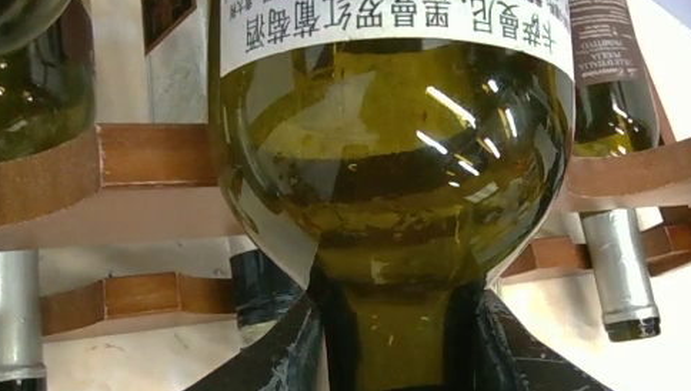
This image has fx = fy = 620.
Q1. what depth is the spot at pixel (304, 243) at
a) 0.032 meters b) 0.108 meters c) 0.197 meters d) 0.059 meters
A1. b

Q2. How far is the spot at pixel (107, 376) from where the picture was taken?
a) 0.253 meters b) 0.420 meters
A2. a

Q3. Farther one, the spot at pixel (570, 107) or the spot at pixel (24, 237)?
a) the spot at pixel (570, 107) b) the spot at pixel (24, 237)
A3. b

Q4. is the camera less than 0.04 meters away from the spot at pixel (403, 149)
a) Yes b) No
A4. b

